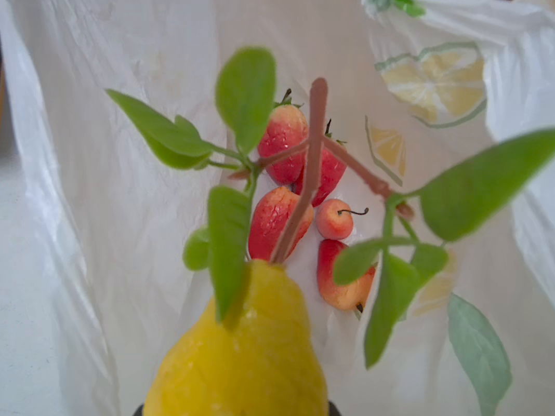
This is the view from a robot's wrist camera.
Please tell me whether the spot at pixel 182,381 or the spot at pixel 13,414 is farther from the camera.
The spot at pixel 13,414.
Give the depth of the spot at pixel 34,358 relative to the camera.
~203 mm.
distance from camera to the spot at pixel 73,405?
~208 mm.
quick check: the spot at pixel 14,269 or the spot at pixel 289,280 closer to cam?
The spot at pixel 289,280.
depth from camera for the spot at pixel 287,279
~91 mm.
How far from the spot at pixel 13,414 is the spot at pixel 73,405?
~33 mm.
